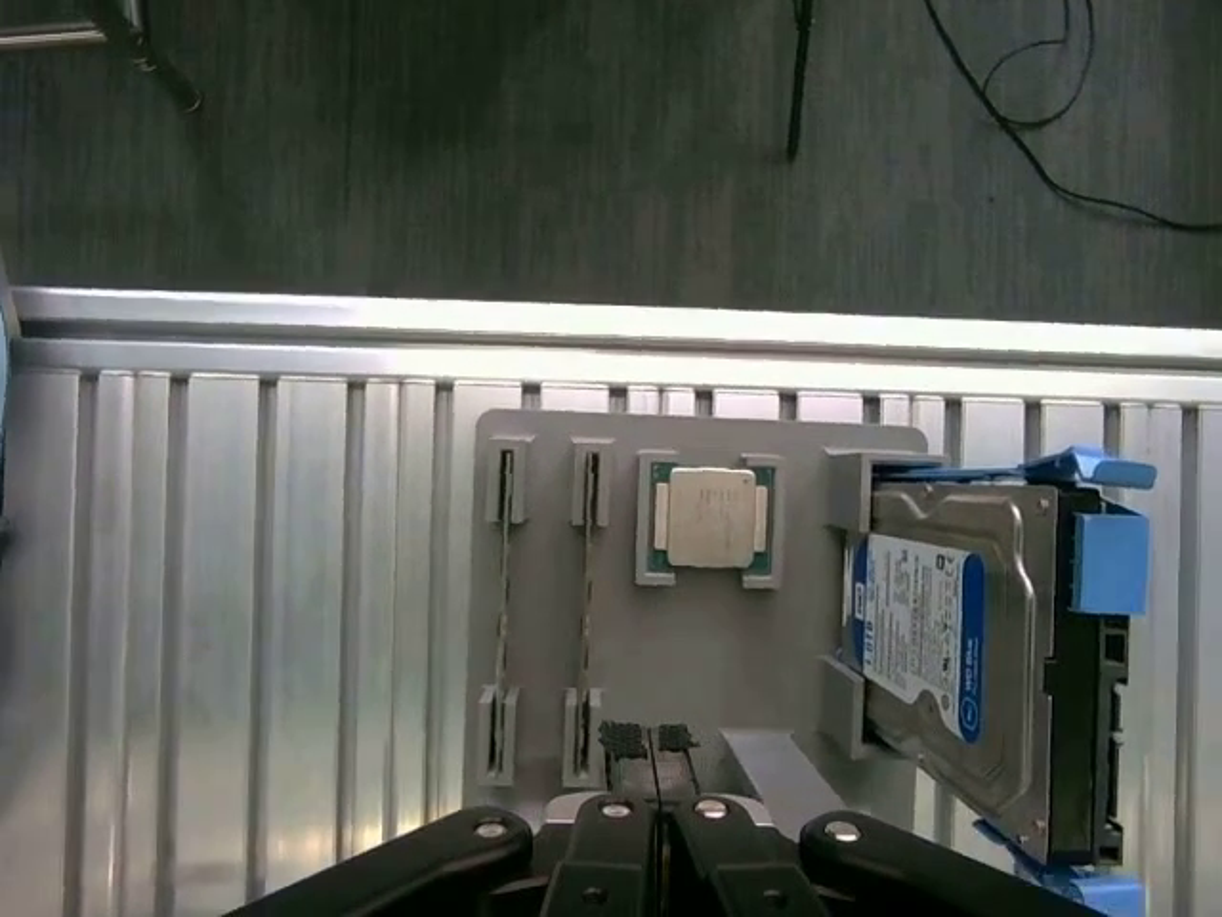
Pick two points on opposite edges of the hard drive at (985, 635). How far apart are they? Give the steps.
True size ≈ 9.9 cm
Endpoints: (980, 814), (990, 484)
Apparent size = sqrt((990 - 980)^2 + (814 - 484)^2) = 330 px
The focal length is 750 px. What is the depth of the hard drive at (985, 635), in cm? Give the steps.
Distance from the camera = focal length * true size / apparent size = 750 * 9.9 / 330 = 22.5 cm
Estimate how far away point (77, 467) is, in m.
0.334
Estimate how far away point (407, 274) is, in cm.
117.5
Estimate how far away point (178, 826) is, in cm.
33.5
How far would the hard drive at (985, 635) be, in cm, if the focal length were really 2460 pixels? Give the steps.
Distance from the camera = focal length * true size / apparent size = 2460 * 9.9 / 330 = 73.8 cm
